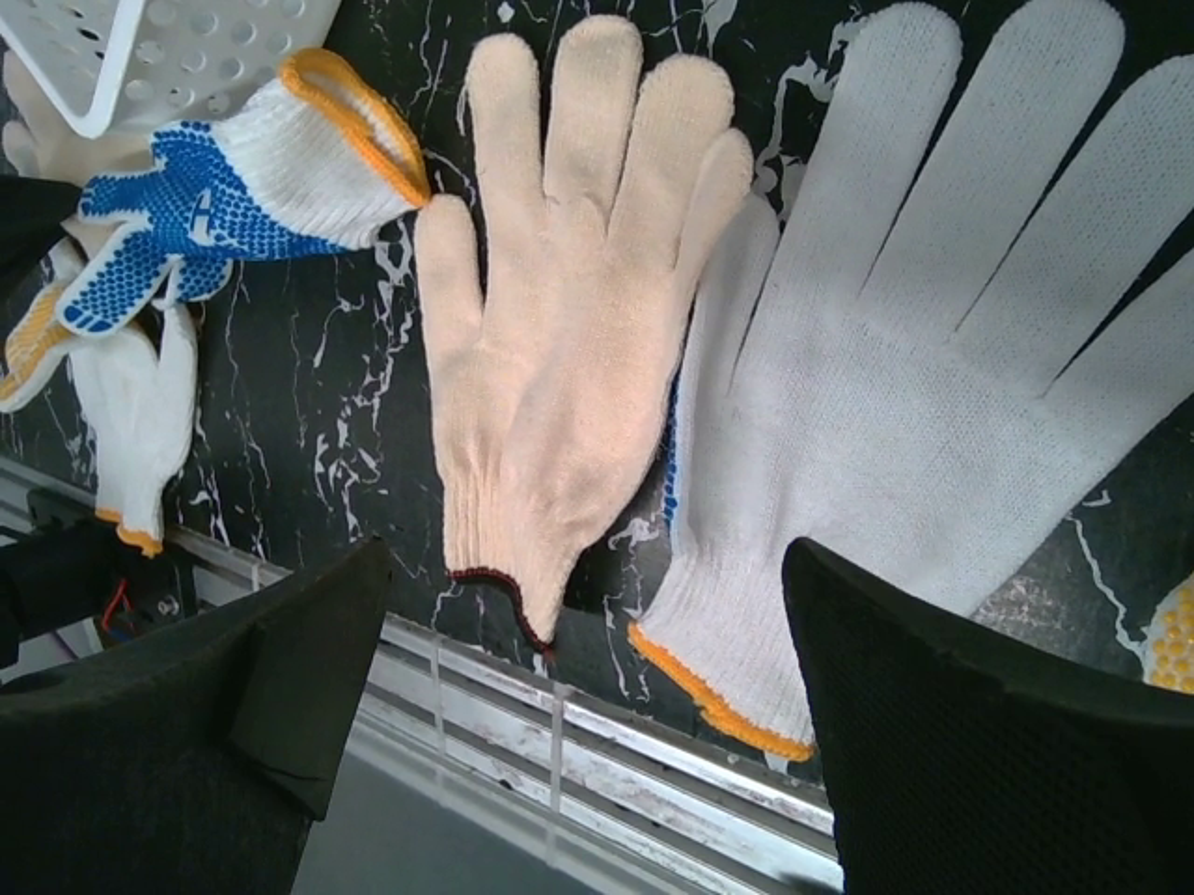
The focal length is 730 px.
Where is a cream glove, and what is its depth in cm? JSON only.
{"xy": [562, 317], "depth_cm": 26.0}
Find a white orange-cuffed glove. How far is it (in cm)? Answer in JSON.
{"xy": [915, 373], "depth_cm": 20.4}
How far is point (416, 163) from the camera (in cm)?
27.7
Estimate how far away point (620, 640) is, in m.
0.288
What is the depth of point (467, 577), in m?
0.308
